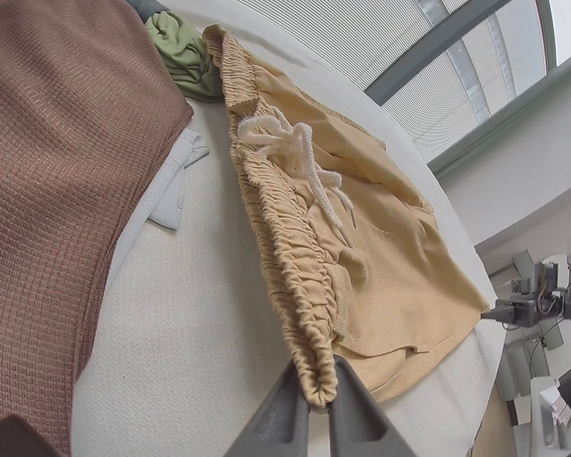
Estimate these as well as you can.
Given point (443, 135) and point (270, 42), return the one closer to the camera.
=> Should be point (270, 42).
How far away from the viewer does point (222, 186) sit?
=> Somewhere near 0.157 meters.
Estimate depth: point (438, 92).
=> About 1.183 meters.
